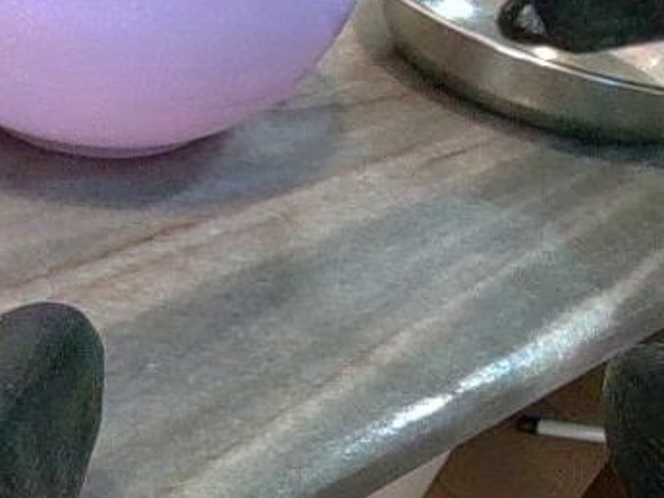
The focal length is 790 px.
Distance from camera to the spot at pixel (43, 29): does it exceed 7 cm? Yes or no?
yes
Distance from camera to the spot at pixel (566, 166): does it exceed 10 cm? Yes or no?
yes
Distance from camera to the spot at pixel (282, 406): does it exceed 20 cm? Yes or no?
no
